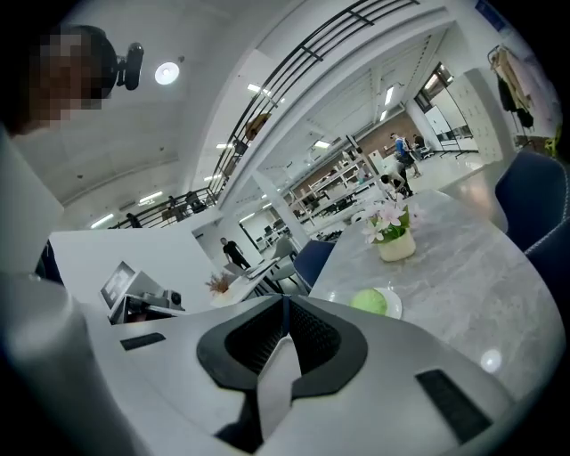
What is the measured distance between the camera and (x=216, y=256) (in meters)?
4.288

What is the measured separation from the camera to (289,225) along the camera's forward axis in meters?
3.097

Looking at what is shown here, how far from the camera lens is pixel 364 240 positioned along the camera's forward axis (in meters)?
0.614

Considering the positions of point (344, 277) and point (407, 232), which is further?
point (344, 277)

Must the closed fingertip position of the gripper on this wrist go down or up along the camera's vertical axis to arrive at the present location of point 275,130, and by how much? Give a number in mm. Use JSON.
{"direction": "up", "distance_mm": 1990}

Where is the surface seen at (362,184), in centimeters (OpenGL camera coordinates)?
(138.0, 82.9, -215.9)

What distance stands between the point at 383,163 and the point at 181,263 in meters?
6.156

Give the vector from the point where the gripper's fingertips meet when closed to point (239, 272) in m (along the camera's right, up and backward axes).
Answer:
(-0.477, -0.373, -1.211)

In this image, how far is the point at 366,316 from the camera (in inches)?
2.58

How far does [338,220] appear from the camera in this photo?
2.809m

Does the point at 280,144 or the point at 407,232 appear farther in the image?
the point at 280,144

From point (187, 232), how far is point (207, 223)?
153.7 cm

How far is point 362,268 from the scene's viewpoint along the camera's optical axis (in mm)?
460

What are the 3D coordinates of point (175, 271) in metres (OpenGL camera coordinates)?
(-1.986, -0.727, -1.978)

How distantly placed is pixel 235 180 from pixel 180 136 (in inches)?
97.06

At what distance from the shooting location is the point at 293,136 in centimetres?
270.3

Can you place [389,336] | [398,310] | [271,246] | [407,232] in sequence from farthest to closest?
[271,246], [407,232], [398,310], [389,336]

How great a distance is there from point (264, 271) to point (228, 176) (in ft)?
11.884

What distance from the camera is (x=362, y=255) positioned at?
0.534 meters

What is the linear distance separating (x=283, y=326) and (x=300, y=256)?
70.6 cm

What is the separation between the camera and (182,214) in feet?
12.072

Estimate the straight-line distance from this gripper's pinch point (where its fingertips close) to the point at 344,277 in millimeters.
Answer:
469

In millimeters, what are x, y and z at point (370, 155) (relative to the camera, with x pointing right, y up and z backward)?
(3189, 2871, -4235)

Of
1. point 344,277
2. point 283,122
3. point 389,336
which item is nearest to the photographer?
point 389,336

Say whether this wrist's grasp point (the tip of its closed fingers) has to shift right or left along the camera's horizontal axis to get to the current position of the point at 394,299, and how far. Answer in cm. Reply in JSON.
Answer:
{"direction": "right", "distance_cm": 28.6}

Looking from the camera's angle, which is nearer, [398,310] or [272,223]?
[398,310]

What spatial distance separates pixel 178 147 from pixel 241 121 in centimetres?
256.8
